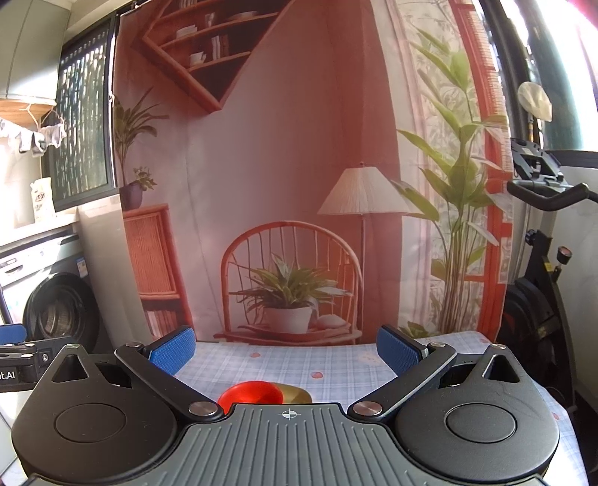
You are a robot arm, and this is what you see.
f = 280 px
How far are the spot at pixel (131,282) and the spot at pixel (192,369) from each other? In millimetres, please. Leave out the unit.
914

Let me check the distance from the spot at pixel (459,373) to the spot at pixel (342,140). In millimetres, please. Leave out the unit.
685

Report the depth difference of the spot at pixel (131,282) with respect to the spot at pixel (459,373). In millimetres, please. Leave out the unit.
1257

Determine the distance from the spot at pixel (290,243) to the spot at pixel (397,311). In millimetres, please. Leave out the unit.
381

